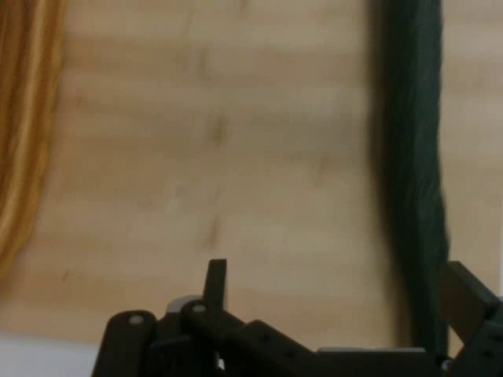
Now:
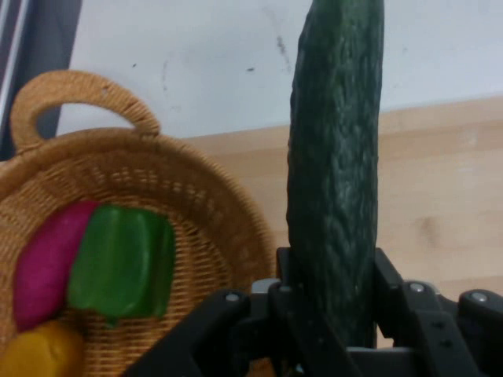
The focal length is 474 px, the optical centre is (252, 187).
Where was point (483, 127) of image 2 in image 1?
out of view
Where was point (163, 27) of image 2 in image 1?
out of view
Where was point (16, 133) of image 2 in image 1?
out of view
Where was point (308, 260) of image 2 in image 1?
out of view
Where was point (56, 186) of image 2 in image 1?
out of view
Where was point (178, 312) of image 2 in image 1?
out of view
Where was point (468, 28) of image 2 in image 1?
out of view
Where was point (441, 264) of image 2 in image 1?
[239, 19]
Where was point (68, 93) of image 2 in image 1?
out of view
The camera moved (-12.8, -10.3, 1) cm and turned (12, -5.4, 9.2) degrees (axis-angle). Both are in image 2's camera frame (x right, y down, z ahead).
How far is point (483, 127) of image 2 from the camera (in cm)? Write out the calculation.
Match in image 1: out of view, so can't triangulate
Estimated depth: about 37.3 cm
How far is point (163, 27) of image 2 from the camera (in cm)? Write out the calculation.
Match in image 1: out of view, so can't triangulate
Estimated depth: about 45.0 cm
